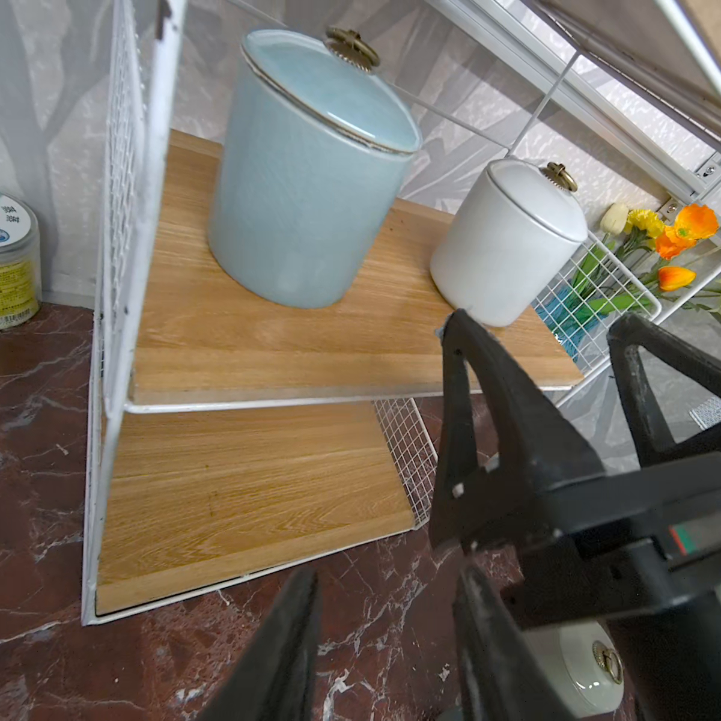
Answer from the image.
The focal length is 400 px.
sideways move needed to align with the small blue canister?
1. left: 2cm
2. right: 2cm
1
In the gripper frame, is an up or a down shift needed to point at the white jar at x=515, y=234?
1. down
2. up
2
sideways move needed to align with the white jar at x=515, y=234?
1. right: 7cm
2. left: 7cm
1
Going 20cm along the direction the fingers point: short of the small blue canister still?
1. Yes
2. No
2
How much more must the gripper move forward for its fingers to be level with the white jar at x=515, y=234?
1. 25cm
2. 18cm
2
